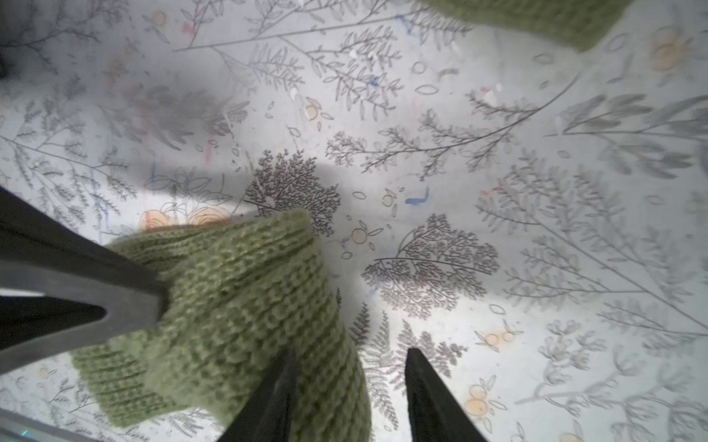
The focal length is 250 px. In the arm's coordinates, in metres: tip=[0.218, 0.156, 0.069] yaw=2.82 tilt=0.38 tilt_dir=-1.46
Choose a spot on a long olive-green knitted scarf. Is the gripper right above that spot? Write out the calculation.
Long olive-green knitted scarf: pixel (173, 367)
Where the gripper would land: (368, 297)
Error right in the image: about -0.065 m
Error up in the image: about -0.001 m
Image right, in the arm's axes = (cos(yaw), sin(yaw)) = (cos(2.82), sin(2.82)) = (-0.949, 0.316)
Image up, in the arm's axes = (-sin(yaw), cos(yaw)) = (-0.316, -0.949)
Move = error right * image right + error up * image up = -0.065 * (-0.949, 0.316) + (-0.001) * (-0.316, -0.949) = (0.062, -0.020) m
Goal = tip + move = (0.218, 0.156) + (0.062, -0.020) = (0.280, 0.136) m
Distance to move = sqrt(0.062^2 + (-0.020)^2) = 0.065 m
Lined up (within 0.02 m)? 0.065 >= 0.02, so no
